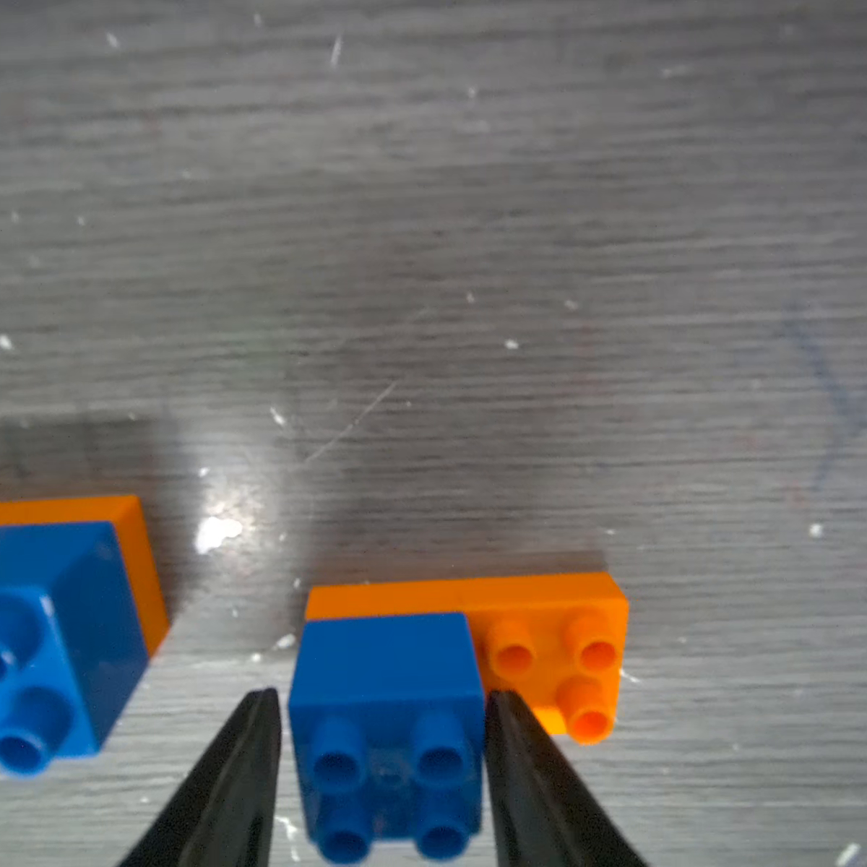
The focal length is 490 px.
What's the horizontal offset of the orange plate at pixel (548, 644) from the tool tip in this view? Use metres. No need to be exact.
Right: 0.03 m
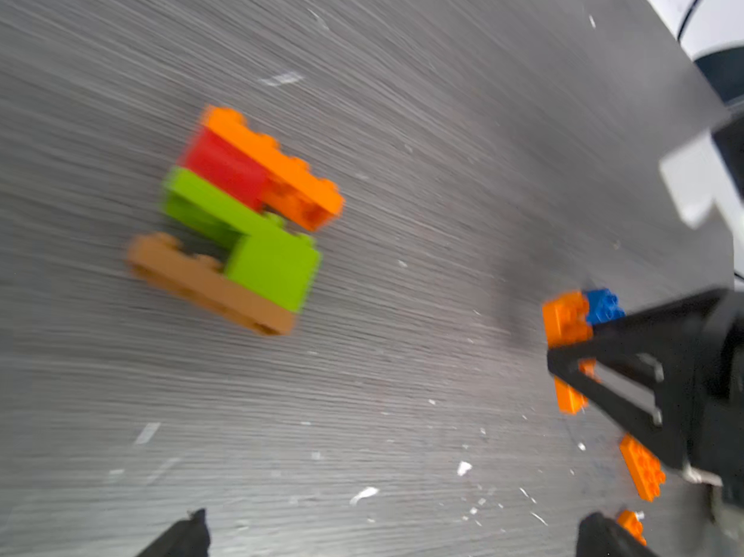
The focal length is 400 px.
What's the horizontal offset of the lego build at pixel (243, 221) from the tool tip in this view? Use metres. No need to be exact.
Left: 0.06 m
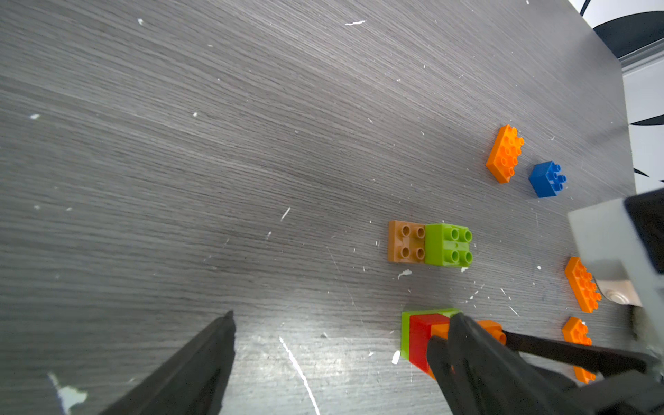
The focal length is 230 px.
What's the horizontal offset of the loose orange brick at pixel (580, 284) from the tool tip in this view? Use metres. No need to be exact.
Right: 0.33 m
